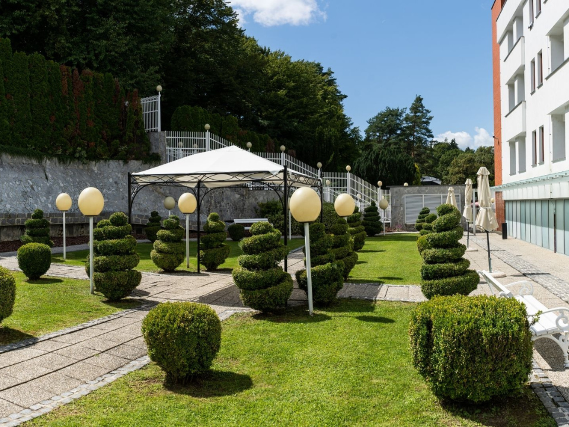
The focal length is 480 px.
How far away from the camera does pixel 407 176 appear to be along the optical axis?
44961 mm

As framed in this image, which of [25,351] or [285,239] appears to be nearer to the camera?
[25,351]

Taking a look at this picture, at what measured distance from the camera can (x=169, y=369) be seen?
538 cm

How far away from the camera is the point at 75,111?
2484 centimetres

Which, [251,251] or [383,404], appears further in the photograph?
[251,251]

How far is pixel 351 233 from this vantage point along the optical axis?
1862 cm

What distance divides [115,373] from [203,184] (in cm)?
1177

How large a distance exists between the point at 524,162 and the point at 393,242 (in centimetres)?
830

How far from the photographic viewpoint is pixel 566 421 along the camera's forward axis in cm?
447

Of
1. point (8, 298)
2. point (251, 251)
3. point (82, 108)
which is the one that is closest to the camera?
point (8, 298)

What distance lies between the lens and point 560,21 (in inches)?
706

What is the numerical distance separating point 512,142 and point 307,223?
23224 mm

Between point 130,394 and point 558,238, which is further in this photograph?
point 558,238

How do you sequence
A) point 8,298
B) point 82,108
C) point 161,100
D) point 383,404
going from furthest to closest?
point 161,100 > point 82,108 > point 8,298 > point 383,404

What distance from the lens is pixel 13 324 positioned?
790 centimetres

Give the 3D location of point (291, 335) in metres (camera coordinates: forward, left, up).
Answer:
(7.40, -0.11, -1.90)

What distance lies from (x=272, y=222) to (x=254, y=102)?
17231 mm

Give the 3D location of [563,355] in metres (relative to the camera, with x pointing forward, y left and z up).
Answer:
(6.13, -3.54, -1.80)

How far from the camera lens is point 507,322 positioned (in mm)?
4578

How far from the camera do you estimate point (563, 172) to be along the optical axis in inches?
644

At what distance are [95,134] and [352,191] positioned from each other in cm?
1716

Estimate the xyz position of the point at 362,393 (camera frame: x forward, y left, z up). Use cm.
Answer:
(515, -84, -194)

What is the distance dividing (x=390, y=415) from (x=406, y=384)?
0.87m
